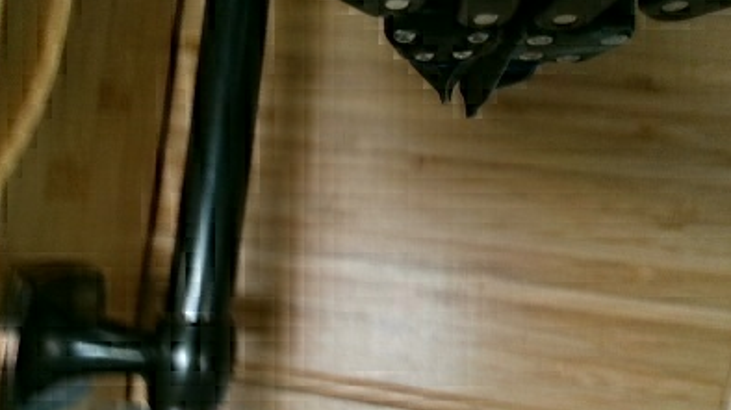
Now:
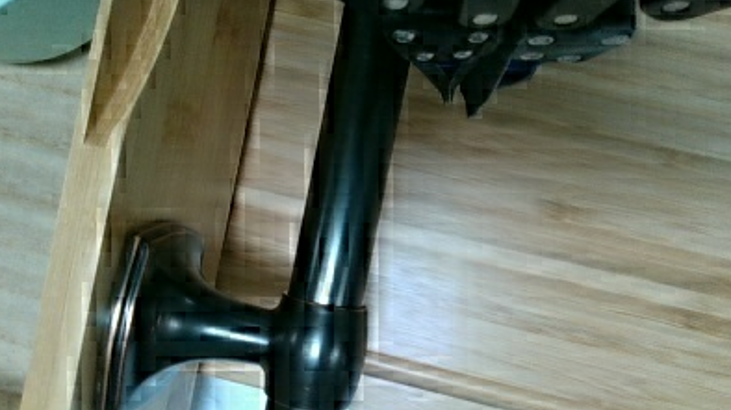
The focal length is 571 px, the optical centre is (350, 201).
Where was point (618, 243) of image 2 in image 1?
[374, 240]
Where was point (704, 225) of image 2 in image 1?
[445, 217]
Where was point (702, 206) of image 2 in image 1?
[442, 201]
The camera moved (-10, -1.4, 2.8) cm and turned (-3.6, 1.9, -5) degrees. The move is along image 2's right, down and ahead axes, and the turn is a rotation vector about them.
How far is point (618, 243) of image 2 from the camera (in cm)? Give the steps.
Match in image 1: (374, 240)
Lens distortion: small
Without the rotation = (374, 240) rotated by (3.6, -1.9, 5) degrees = (353, 205)
Disparity in x = 353 - 618 = -265 px
Pixels from centre = 353 - 350 = 3 px
Depth = (focal length * move right - pixels from centre * move ahead) / disparity = (571 * (-10) - 3 * 2.8) / (-265) = (-5710 - 8.4) / (-265) = -5718.4 / (-265) = 21.6 cm
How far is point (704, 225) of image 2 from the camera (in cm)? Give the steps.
Match in image 1: (445, 217)
Lens distortion: small
Without the rotation = (445, 217) rotated by (3.6, -1.9, 5) degrees = (425, 189)
Disparity in x = 425 - 704 = -279 px
Pixels from centre = 425 - 350 = 75 px
Depth = (focal length * move right - pixels from centre * move ahead) / disparity = (571 * (-10) - 75 * 2.8) / (-279) = (-5710 - 210) / (-279) = -5920 / (-279) = 21.2 cm
